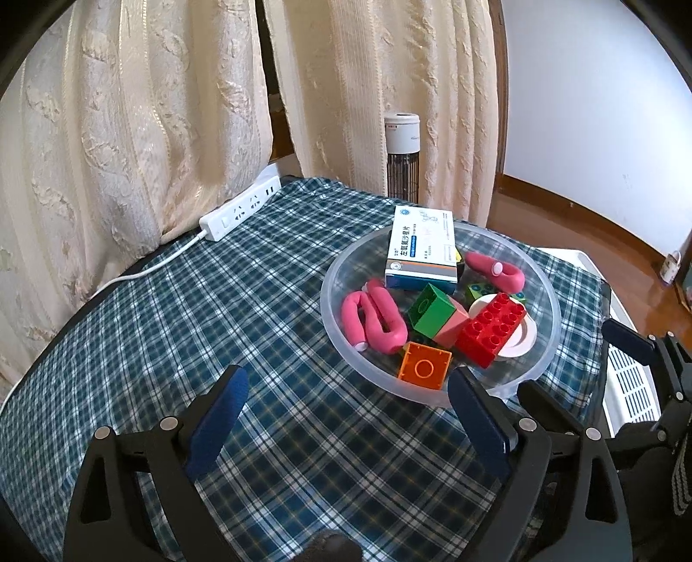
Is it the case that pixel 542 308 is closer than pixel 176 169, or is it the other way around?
pixel 542 308

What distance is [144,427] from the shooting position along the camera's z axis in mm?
176

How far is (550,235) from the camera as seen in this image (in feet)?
5.131

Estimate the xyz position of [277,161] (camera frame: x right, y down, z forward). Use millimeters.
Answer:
(-163, -309, 556)

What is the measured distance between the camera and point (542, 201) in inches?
73.52

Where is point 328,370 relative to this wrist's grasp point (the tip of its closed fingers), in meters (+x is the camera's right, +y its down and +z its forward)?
(-0.015, 0.029, 0.083)

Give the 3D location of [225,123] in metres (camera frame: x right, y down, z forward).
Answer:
(-0.184, -0.257, 0.314)

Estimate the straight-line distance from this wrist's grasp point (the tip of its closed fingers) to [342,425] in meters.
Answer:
0.077

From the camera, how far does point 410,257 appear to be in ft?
0.745

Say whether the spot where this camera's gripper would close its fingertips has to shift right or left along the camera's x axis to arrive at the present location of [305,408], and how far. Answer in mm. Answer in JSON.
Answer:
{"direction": "left", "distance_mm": 32}

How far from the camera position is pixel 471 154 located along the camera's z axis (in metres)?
1.011

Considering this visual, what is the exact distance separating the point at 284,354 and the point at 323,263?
0.415 ft

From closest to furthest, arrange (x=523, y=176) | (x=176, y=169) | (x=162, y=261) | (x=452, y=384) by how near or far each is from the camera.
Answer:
(x=452, y=384) → (x=162, y=261) → (x=176, y=169) → (x=523, y=176)

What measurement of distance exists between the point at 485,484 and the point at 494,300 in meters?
0.142

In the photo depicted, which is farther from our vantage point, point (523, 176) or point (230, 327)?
point (523, 176)

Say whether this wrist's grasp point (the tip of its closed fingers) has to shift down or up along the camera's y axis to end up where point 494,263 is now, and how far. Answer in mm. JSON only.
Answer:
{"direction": "up", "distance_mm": 62}

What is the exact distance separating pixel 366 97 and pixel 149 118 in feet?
1.362

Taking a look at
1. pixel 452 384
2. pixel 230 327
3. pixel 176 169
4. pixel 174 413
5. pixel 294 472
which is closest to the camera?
pixel 452 384

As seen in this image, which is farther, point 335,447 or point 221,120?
point 221,120

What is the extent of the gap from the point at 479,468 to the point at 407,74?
941 mm

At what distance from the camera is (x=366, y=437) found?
0.554 ft

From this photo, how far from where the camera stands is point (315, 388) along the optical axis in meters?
0.203

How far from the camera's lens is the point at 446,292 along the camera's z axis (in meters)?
0.217

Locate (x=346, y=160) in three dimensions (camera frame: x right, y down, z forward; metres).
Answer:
(-0.002, -0.307, 0.565)

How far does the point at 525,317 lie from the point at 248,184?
1.504ft

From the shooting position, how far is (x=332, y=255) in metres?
0.321

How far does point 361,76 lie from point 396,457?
606mm
